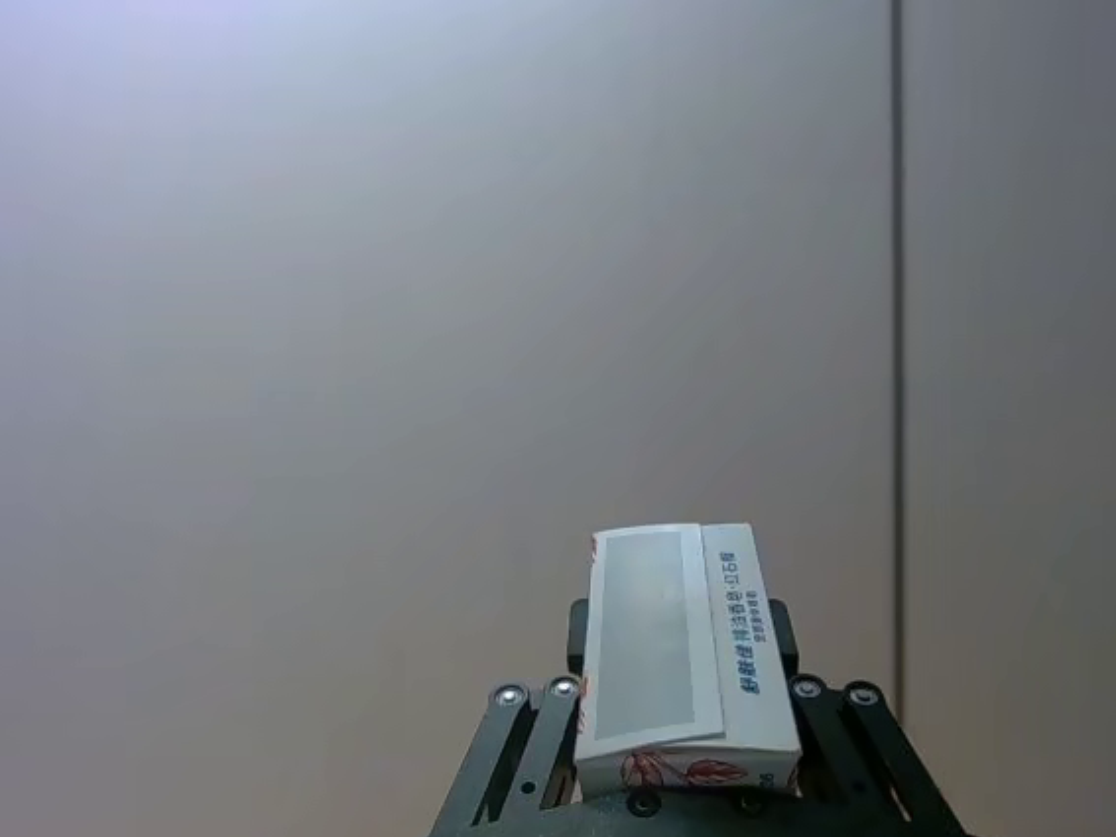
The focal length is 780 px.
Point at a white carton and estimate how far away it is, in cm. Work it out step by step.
Position in the image: (683, 688)
Endpoints: (585, 662), (778, 654)
Size in pixels = √((778 - 585)² + (662 - 654)²) = 193 px
Physical size ≈ 3.6 cm
Depth = focal length · physical size / size in pixels = 780 · 3.6 / 193 = 14.5 cm
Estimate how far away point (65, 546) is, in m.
0.481
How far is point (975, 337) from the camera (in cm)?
40.5
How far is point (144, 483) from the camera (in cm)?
47.3
